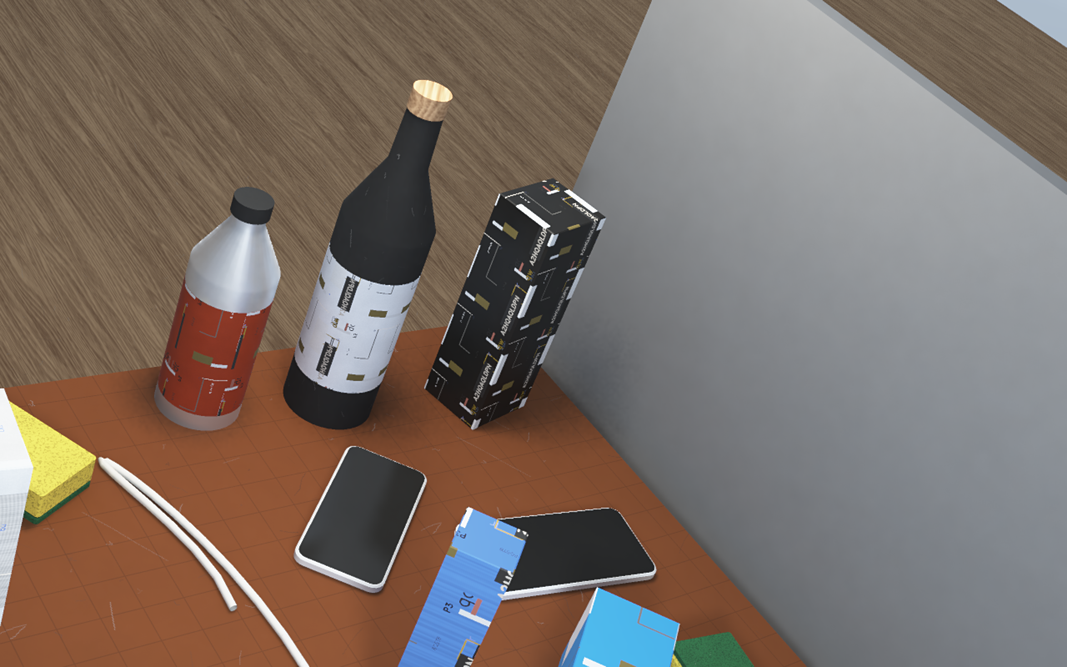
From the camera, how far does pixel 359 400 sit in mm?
1209

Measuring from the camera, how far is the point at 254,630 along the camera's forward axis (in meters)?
1.02

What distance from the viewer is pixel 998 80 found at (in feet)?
15.37

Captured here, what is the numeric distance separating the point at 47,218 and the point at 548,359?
4.103 ft

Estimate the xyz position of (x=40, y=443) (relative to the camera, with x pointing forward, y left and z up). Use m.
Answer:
(1.048, 0.350, -0.078)

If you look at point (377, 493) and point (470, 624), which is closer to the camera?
point (470, 624)

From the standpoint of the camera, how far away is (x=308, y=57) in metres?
3.16

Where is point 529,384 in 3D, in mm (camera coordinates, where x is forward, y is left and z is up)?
(1314, 3, -46)

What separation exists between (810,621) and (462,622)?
428 millimetres

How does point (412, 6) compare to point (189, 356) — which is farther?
point (412, 6)

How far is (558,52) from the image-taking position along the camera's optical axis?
3.65 metres

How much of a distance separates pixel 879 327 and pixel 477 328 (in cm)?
33.2

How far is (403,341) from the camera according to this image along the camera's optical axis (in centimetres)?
135.1

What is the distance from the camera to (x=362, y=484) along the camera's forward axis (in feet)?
3.82

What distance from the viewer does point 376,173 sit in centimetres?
111.7

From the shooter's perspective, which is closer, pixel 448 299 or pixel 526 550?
pixel 526 550

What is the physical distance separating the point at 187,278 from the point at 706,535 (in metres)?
0.51
